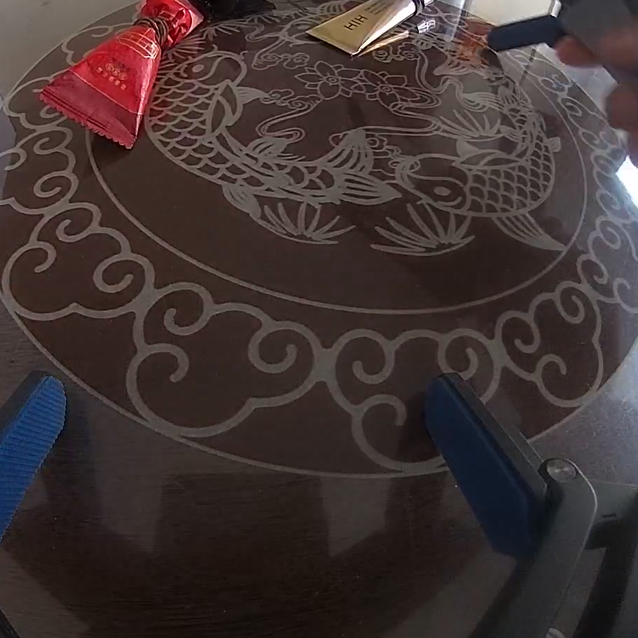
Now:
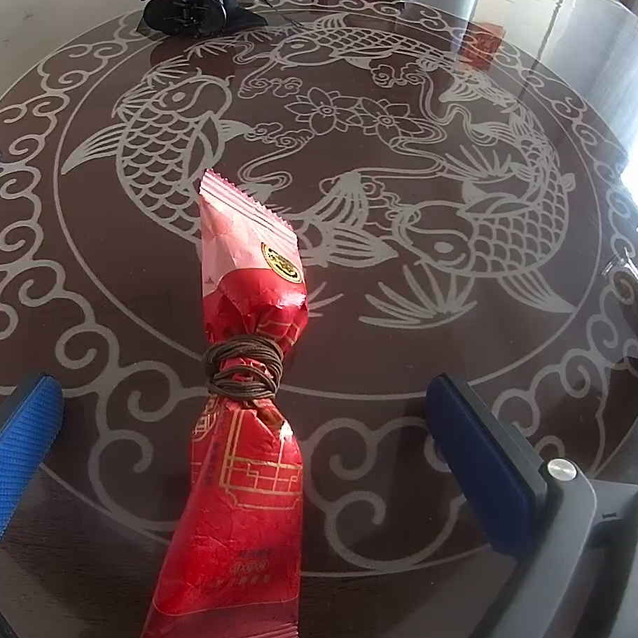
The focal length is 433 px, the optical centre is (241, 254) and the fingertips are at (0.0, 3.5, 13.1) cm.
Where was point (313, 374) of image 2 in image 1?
[332, 290]
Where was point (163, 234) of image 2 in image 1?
[192, 178]
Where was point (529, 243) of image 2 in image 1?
[519, 191]
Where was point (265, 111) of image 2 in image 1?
[277, 80]
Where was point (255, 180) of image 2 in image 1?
[271, 134]
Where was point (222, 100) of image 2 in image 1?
[238, 71]
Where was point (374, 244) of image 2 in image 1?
[380, 187]
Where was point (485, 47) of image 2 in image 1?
[476, 30]
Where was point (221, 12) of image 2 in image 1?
out of view
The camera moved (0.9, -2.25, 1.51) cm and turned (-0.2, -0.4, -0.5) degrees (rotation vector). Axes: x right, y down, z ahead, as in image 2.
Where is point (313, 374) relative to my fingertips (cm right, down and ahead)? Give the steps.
In image 1: (332, 290)
Lens distortion: small
With the camera's turn undone = (332, 290) rotated by (0.2, 0.4, 0.5) degrees = (335, 289)
Disparity in y = 289 − 374 = -85 px
Pixels from centre = 289 − 254 = 35 px
Depth = (focal length × move down − pixels from centre × move ahead) ÷ disparity = (433 × (-2.25) − 35 × 1.51) ÷ (-85) = (-974.25 − 52.85) ÷ (-85) = -1027.1 ÷ (-85) = 12.1 cm
Right of the camera ≈ 2.1 cm
Down from the camera ≈ 3.5 cm
From the fingertips = (right, down, depth) − fingertips = (2.1, 3.5, 12.1) − (0.0, 3.5, 13.1) = (2.1, 0.0, -1.0) cm
Would the fingertips close on that exact spot? maybe
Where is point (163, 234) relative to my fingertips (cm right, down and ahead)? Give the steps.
In image 1: (192, 178)
Lens distortion: small
With the camera's turn undone = (192, 178) rotated by (0.2, 0.4, 0.5) degrees = (196, 176)
Disparity in y = 176 − 234 = -58 px
Pixels from centre = 176 − 254 = -78 px
Depth = (focal length × move down − pixels from centre × move ahead) ÷ disparity = (433 × (-2.25) − (-78) × 1.51) ÷ (-58) = (-974.25 − (-117.78)) ÷ (-58) = -856.47 ÷ (-58) = 14.8 cm
Right of the camera = (x − centre x) × depth ÷ focal length = (163 − 241) × 14.8 ÷ 433 = -2.7 cm
Down from the camera = (y − centre y) × depth ÷ focal length = (234 − 254) × 14.8 ÷ 433 = -0.7 cm
From the fingertips = (right, down, depth) − fingertips = (-2.7, -0.7, 14.8) − (0.0, 3.5, 13.1) = (-2.7, -4.2, 1.7) cm
Would the fingertips close on that exact spot? no
